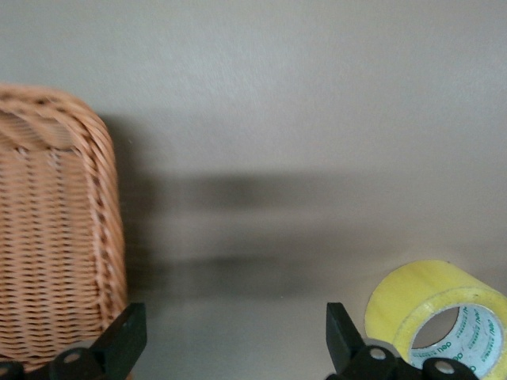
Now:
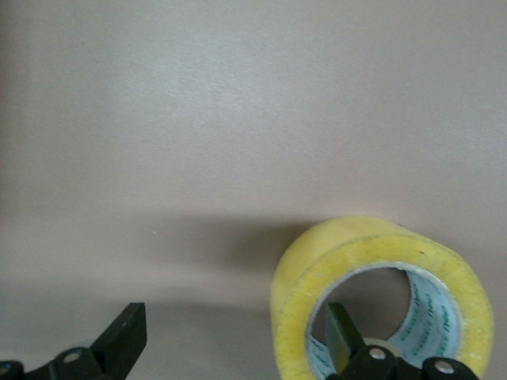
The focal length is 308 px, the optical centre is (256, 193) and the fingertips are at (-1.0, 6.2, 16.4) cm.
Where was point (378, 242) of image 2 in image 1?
[449, 294]
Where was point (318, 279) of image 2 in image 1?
[414, 322]
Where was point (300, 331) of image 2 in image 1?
[405, 353]
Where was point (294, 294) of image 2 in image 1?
[399, 333]
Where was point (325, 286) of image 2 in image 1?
[418, 325]
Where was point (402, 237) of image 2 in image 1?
[463, 288]
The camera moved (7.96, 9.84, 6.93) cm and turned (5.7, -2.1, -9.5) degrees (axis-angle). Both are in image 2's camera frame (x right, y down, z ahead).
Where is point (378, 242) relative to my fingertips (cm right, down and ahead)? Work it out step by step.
Same point in image 1: (449, 294)
Lens distortion: small
Without the rotation = (449, 294) rotated by (-5.7, 2.1, 9.5) degrees = (451, 366)
Parallax in y = 366 - 242 = 124 px
Pixels from centre = 366 - 193 = 173 px
Depth = (focal length * move down - pixels from centre * move ahead) / parallax = (308 * 9.84 - 173 * 6.93) / 124 = (3030.72 - 1198.89) / 124 = 1831.83 / 124 = 14.8 cm
Right of the camera = (x - centre x) * depth / focal length = (378 - 256) * 14.8 / 308 = 5.9 cm
Down from the camera = (y - centre y) * depth / focal length = (242 - 193) * 14.8 / 308 = 2.4 cm
From the fingertips = (right, down, depth) - fingertips = (5.9, 2.4, 14.8) - (-1.0, 6.2, 16.4) = (6.9, -3.8, -1.6) cm
Between the fingers? no
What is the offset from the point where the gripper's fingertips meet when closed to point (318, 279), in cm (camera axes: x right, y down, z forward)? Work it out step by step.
Same point in image 1: (414, 322)
Lens distortion: small
Without the rotation = (414, 322) rotated by (-5.7, 2.1, 9.5) degrees = (409, 390)
Parallax in y = 390 - 279 = 111 px
Pixels from centre = 390 - 193 = 197 px
Depth = (focal length * move down - pixels from centre * move ahead) / parallax = (308 * 9.84 - 197 * 6.93) / 111 = (3030.72 - 1365.21) / 111 = 1665.51 / 111 = 15.0 cm
Right of the camera = (x - centre x) * depth / focal length = (318 - 256) * 15.0 / 308 = 3.0 cm
Down from the camera = (y - centre y) * depth / focal length = (279 - 193) * 15.0 / 308 = 4.2 cm
From the fingertips = (right, down, depth) - fingertips = (3.0, 4.2, 15.0) - (-1.0, 6.2, 16.4) = (4.0, -2.0, -1.4) cm
Between the fingers? no
